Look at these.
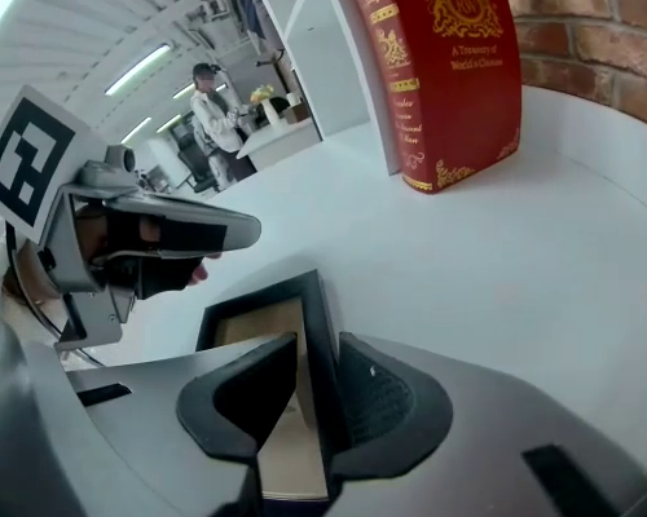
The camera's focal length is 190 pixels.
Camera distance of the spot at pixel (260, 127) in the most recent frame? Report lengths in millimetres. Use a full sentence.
The camera is separated from the spot at pixel (260, 127) in the most recent frame by 1858 mm.
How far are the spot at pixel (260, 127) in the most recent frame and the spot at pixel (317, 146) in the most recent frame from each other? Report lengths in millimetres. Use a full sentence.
The estimated distance from the spot at pixel (317, 146) in the most recent frame to the spot at pixel (260, 127) in the most recent frame is 2019 mm.
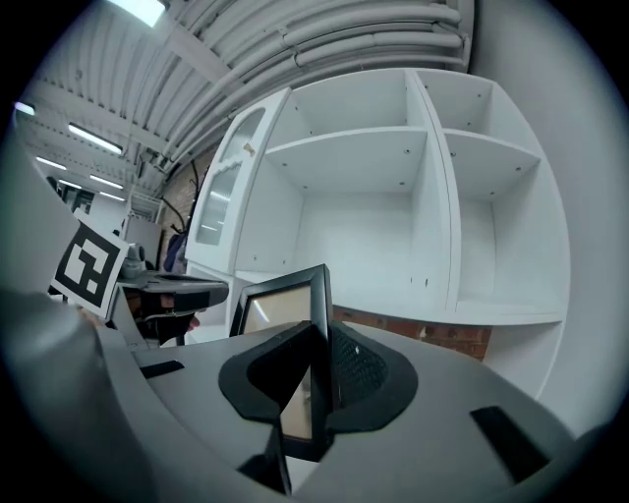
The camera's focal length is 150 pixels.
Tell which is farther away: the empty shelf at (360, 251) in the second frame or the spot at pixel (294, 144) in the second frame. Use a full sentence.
Between the empty shelf at (360, 251) in the second frame and the spot at pixel (294, 144) in the second frame, the one lying at greater depth is the empty shelf at (360, 251) in the second frame.
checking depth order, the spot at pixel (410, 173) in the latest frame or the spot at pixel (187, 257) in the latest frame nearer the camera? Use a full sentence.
Of the spot at pixel (410, 173) in the latest frame and the spot at pixel (187, 257) in the latest frame, the shallower in depth is the spot at pixel (410, 173) in the latest frame.
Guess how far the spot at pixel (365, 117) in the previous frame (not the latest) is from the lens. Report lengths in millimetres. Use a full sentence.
Along the camera's viewing axis, the spot at pixel (365, 117) in the previous frame (not the latest) is 391 mm out.
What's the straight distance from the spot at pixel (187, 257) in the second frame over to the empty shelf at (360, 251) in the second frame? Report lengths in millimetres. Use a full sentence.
The vector from the spot at pixel (187, 257) in the second frame to the empty shelf at (360, 251) in the second frame has a length of 579 mm.
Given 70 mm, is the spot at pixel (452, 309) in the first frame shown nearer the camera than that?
no
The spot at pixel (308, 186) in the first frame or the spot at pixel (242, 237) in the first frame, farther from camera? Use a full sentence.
Of the spot at pixel (308, 186) in the first frame and the spot at pixel (242, 237) in the first frame, the more distant from the viewpoint is the spot at pixel (308, 186) in the first frame.
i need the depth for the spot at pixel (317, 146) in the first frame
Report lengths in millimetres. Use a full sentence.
The distance between the lens and the spot at pixel (317, 146) in the first frame is 411 mm.
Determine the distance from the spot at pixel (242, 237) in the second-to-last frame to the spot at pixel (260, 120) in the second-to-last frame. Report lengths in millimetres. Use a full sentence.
From the spot at pixel (242, 237) in the second-to-last frame to the spot at pixel (260, 120) in the second-to-last frame it is 2369 mm.
